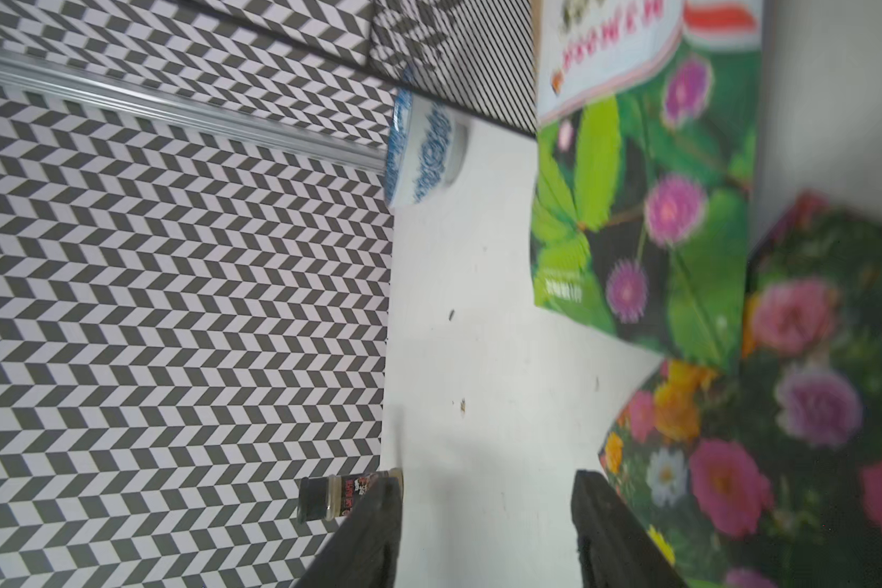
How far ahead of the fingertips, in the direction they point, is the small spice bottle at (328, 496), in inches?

7.2 in.

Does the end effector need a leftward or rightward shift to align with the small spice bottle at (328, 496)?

Left.

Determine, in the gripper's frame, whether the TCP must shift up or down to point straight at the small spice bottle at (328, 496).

Down.

